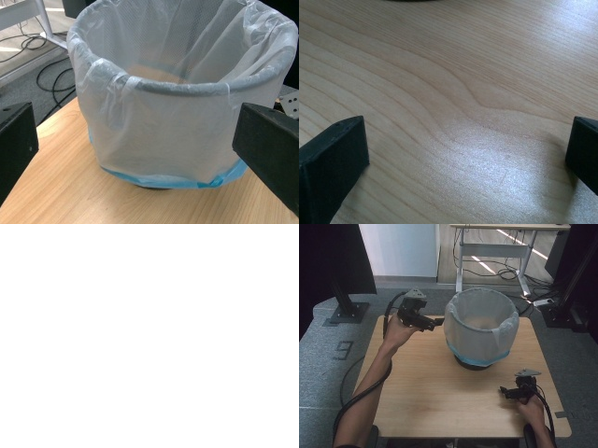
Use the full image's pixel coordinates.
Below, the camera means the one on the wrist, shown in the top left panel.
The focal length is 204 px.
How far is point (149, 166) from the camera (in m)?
0.252
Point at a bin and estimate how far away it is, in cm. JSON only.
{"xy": [205, 88], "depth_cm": 15.2}
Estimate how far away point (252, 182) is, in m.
0.377
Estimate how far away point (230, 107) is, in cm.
16.0
